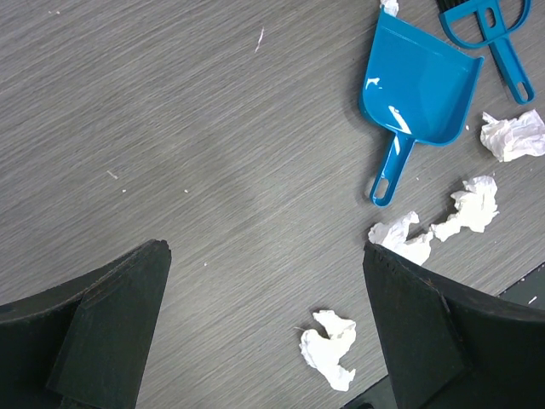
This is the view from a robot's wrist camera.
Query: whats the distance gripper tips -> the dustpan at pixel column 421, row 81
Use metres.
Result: 0.291
